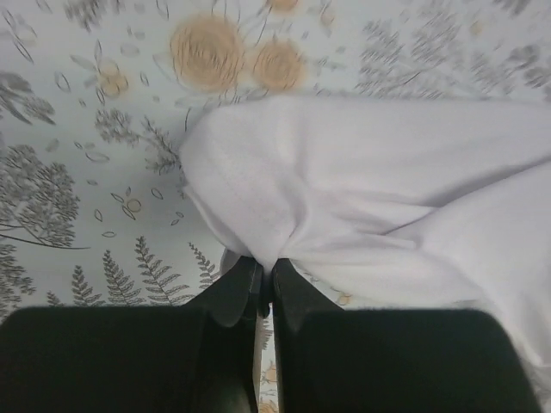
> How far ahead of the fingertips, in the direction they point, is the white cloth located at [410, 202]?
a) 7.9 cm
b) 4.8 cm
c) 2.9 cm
a
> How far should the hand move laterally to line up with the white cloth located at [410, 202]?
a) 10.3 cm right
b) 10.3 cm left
a
